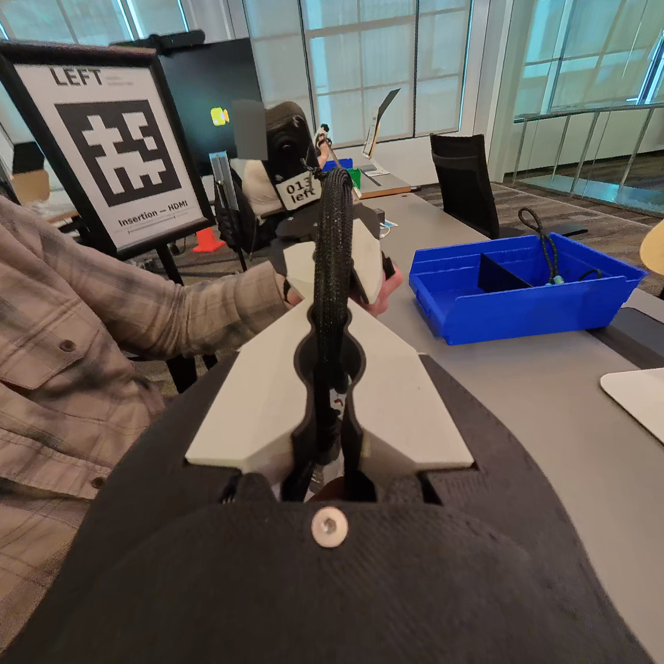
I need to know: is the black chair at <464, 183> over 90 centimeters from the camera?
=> yes
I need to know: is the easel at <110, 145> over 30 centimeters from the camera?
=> yes
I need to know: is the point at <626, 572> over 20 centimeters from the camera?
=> yes
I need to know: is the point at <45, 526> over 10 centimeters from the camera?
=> yes
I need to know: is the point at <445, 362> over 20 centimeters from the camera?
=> yes
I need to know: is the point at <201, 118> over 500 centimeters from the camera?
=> no
